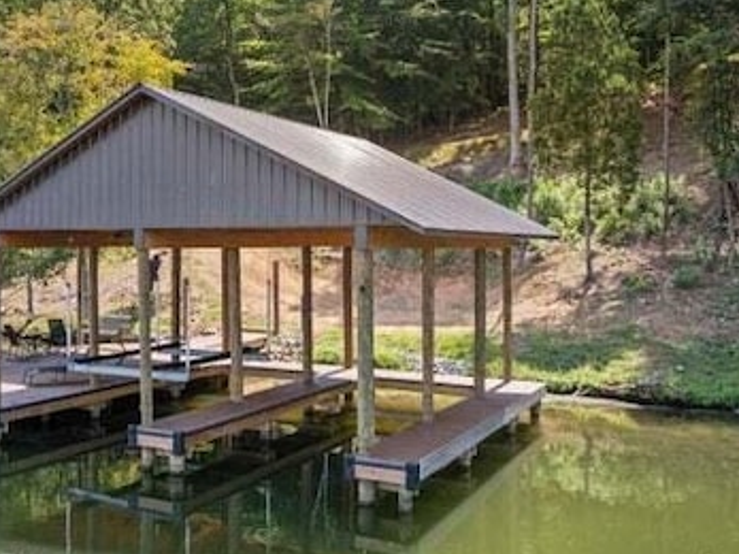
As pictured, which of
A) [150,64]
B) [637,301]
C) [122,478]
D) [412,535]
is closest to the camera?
[412,535]

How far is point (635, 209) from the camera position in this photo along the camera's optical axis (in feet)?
70.1

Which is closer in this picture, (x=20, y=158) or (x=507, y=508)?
(x=507, y=508)

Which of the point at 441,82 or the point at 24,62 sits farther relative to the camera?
the point at 441,82

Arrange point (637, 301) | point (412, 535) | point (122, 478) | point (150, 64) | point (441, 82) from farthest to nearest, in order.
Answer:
point (441, 82) → point (150, 64) → point (637, 301) → point (122, 478) → point (412, 535)

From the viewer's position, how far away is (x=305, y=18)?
27.5 m

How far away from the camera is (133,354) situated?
13.8m

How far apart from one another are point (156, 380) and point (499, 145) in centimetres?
1803

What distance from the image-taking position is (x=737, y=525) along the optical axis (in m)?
9.76

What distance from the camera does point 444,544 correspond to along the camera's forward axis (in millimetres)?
8889

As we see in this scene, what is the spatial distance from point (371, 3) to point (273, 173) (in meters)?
22.2

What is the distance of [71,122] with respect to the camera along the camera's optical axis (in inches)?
819

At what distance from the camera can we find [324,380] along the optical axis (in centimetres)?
1407

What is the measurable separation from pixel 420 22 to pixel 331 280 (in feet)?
37.2

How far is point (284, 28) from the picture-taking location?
91.9 ft

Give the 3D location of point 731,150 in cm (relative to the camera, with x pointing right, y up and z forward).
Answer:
(710, 254, 1907)

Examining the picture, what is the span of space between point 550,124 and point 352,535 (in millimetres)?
12380

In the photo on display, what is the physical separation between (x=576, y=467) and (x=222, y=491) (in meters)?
4.36

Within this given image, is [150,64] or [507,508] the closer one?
[507,508]

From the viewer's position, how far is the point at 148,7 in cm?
3469

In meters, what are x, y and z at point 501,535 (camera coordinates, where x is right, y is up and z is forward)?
(1.25, -2.49, 9.21)

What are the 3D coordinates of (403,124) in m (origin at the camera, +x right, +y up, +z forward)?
(1.21, 5.59, 33.56)

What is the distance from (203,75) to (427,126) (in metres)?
8.49
